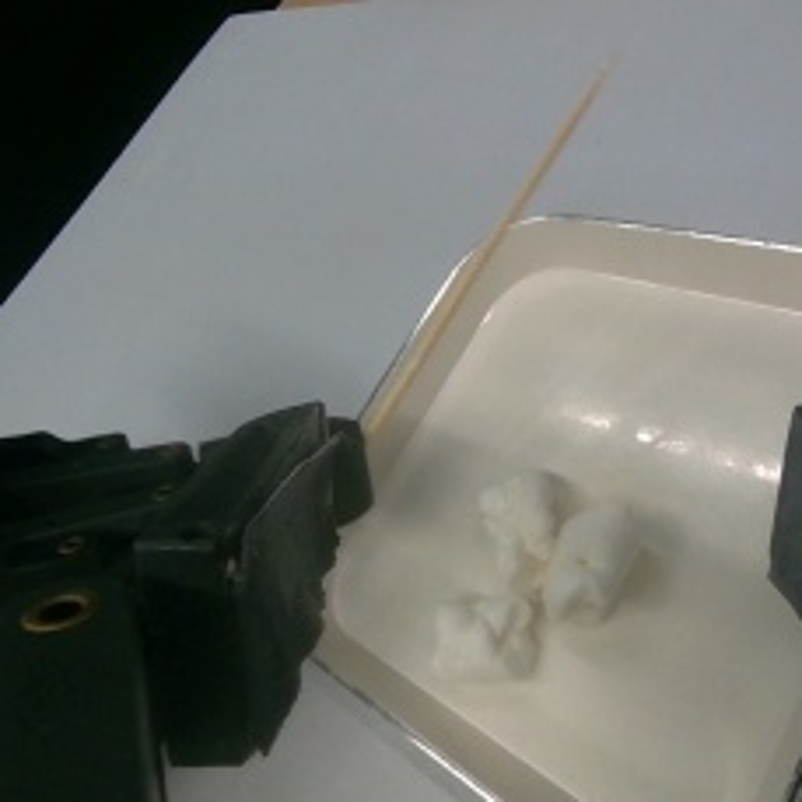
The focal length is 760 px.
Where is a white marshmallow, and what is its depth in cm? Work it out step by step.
Position in the image: (597, 551)
Opposite edges: (561, 619), (617, 506)
Size in pixels = √((617 - 561)² + (619 - 506)²) = 126 px
Physical size ≈ 3.0 cm
Distance = focal length · physical size / size in pixels = 760 · 3.0 / 126 = 18.1 cm
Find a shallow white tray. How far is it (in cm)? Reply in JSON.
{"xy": [618, 365], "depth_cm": 22.3}
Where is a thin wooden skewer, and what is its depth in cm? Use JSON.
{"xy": [446, 306], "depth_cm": 24.9}
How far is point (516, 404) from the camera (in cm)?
23.4
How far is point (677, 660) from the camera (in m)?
0.175
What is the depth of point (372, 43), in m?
0.400
